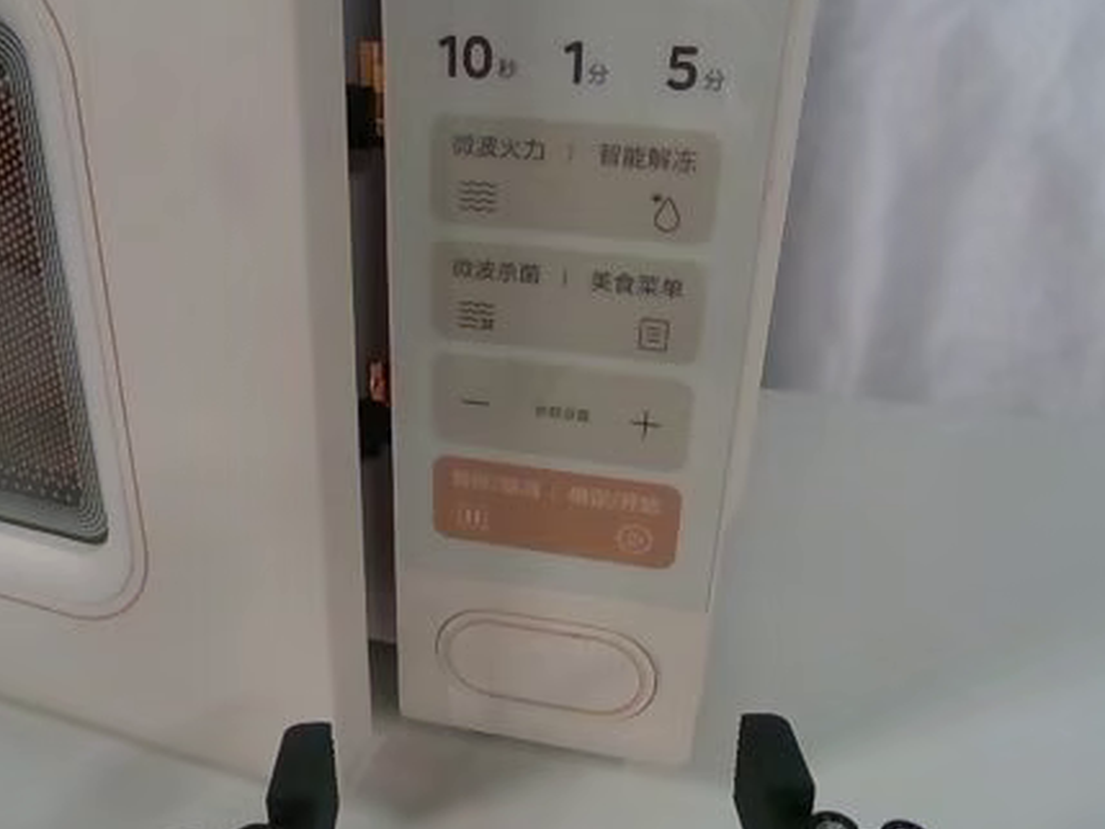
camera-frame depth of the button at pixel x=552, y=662 ~0.261 m
